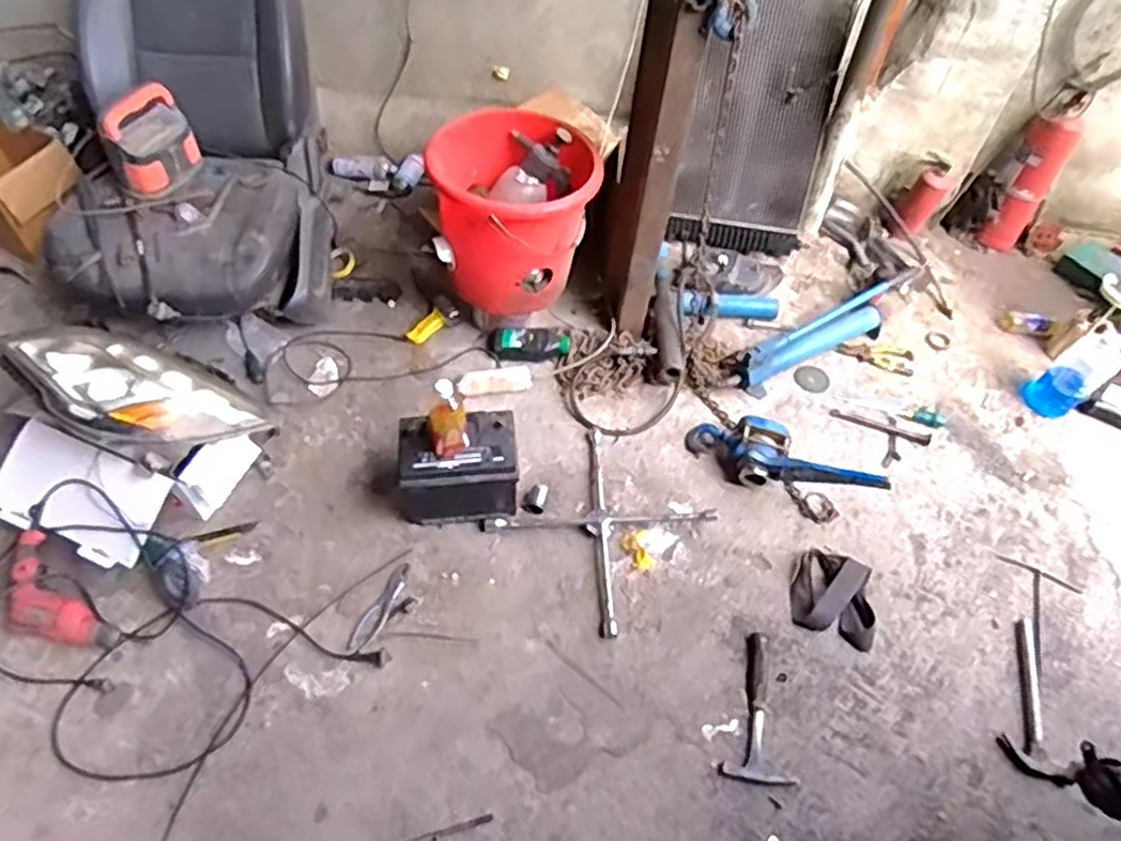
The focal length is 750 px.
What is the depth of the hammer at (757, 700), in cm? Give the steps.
Edge pixels: (749, 633), (784, 786)
Real span across the view: about 30.5 cm
Span in pixels = sqrt((784 - 749)^2 + (786 - 633)^2) = 157 px
Depth = focal length * real span / span in pixels = 750 * 30.5 / 157 = 145.7 cm
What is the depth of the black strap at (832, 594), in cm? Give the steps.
Edge pixels: (851, 557), (851, 646)
Real span across the view: about 19.0 cm
Span in pixels = 646 - 557 = 89 px
Depth = focal length * real span / span in pixels = 750 * 19.0 / 89 = 160.1 cm
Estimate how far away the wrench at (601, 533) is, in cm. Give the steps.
Edge pixels: (482, 520), (614, 639)
Real span across the view: about 39.6 cm
Span in pixels = sqrt((614 - 482)^2 + (639 - 520)^2) = 178 px
Depth = focal length * real span / span in pixels = 750 * 39.6 / 178 = 166.9 cm
